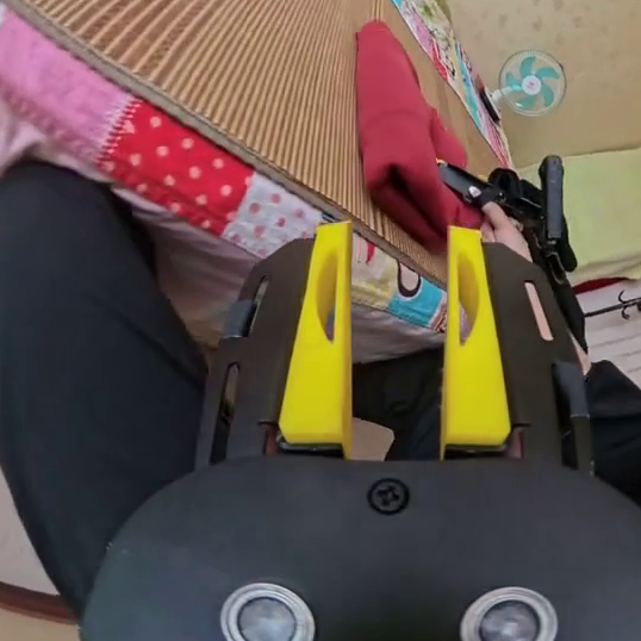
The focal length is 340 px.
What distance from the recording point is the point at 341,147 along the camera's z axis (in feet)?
1.292

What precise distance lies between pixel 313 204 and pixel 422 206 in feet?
0.587

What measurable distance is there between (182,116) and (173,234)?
0.107 meters

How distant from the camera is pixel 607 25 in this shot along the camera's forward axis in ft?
3.119

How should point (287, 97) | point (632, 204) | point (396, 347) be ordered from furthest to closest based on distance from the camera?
1. point (632, 204)
2. point (396, 347)
3. point (287, 97)

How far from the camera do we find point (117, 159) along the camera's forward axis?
22.3 centimetres

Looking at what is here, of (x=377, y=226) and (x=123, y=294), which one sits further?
(x=377, y=226)

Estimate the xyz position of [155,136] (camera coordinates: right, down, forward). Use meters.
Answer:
(-0.141, -0.135, 0.232)

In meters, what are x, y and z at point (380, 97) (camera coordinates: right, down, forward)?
(0.078, -0.332, 0.424)

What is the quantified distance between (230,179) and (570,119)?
274.8cm

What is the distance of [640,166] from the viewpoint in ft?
5.609

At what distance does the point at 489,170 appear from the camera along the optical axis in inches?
42.32

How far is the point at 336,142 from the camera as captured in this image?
1.279ft

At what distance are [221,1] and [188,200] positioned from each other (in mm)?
252

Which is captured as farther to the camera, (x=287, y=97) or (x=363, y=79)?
(x=363, y=79)

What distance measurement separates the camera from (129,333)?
207mm

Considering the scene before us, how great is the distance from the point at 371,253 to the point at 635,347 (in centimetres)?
288.3

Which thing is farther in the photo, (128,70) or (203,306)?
(203,306)

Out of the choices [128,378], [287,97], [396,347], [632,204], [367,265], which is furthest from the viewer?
[632,204]

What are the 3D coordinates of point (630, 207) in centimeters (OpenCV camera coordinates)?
(239.9, -75.4, 176.3)

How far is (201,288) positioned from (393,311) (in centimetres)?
26.5

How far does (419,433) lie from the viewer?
61.5 cm

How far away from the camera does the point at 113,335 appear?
0.650 ft
